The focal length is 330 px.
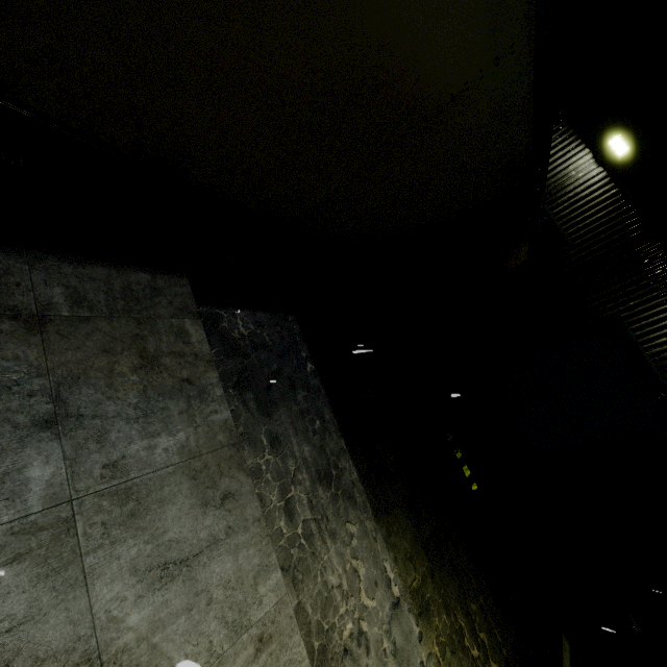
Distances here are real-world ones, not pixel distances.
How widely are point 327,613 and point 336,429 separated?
2176 millimetres

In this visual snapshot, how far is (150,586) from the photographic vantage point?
2.07m

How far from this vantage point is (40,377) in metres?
2.14

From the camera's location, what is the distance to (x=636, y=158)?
7.82 metres

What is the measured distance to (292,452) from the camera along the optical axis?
416 cm

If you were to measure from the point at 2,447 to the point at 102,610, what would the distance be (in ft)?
3.50

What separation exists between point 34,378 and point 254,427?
2.17 meters

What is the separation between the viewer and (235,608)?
2.36m

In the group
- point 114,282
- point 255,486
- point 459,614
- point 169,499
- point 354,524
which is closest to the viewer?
point 169,499

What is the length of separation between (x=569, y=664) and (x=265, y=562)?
7.75 metres

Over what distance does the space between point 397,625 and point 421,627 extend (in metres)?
0.61

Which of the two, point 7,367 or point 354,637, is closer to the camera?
point 7,367

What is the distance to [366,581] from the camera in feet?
13.6

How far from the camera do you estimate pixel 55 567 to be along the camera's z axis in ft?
5.93

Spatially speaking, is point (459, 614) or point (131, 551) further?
point (459, 614)

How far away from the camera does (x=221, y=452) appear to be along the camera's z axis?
283 centimetres

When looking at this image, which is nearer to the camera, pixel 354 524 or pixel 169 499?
pixel 169 499

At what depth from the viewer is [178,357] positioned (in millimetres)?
2939

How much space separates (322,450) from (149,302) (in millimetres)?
2930

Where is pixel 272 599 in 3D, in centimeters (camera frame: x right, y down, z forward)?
(-47, 206, 258)

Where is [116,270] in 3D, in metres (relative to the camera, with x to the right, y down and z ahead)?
(-1.88, -0.54, 2.88)

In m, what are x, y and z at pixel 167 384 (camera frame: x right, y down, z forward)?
(-1.37, 0.42, 2.75)

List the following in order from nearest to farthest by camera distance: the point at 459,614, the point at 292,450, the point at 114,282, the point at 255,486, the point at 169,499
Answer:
the point at 169,499 < the point at 114,282 < the point at 255,486 < the point at 292,450 < the point at 459,614
